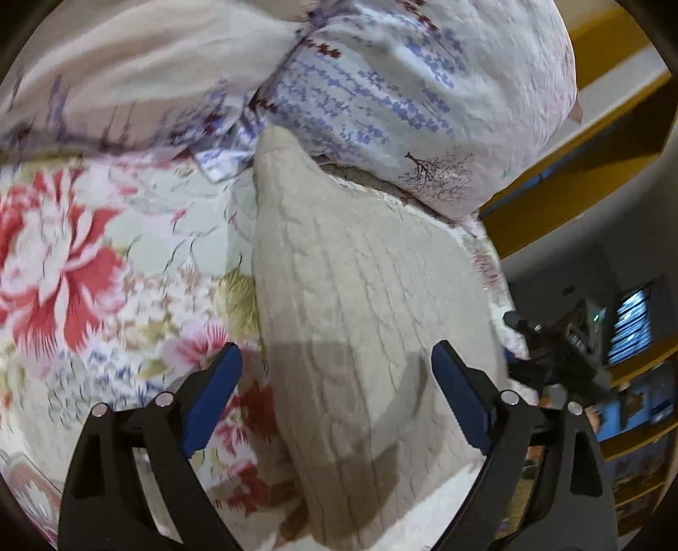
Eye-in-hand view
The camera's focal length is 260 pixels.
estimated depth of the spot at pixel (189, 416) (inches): 2.5
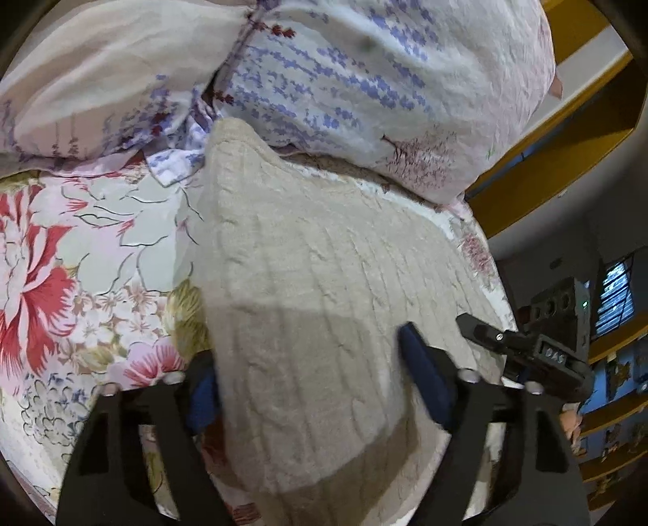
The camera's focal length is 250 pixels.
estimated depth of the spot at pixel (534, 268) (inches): 89.8
